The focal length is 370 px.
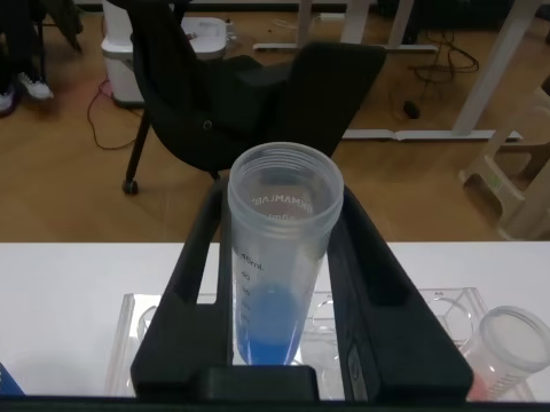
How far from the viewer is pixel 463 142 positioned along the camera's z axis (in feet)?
5.701

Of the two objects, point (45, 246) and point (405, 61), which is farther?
point (405, 61)

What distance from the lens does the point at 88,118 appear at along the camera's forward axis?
167.6 cm

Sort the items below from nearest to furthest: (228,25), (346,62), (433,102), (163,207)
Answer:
(346,62)
(163,207)
(433,102)
(228,25)

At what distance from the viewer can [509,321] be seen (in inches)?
7.41

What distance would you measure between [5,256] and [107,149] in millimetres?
1331

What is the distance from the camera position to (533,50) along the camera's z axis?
2.491m

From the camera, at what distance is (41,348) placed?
268 mm

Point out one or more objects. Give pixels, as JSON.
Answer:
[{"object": "blue tube", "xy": [279, 303]}]

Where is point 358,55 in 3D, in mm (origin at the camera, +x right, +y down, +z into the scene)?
(158, -290, 726)

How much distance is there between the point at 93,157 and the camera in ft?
4.884

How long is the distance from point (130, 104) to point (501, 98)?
1.935 m

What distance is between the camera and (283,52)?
7.632ft

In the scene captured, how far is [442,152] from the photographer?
1.678 metres

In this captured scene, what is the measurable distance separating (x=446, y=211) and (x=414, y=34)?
1.561 m

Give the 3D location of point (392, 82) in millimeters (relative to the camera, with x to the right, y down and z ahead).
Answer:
(645, -681, 2101)

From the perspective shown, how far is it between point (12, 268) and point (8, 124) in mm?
1691

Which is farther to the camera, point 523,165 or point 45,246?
point 523,165
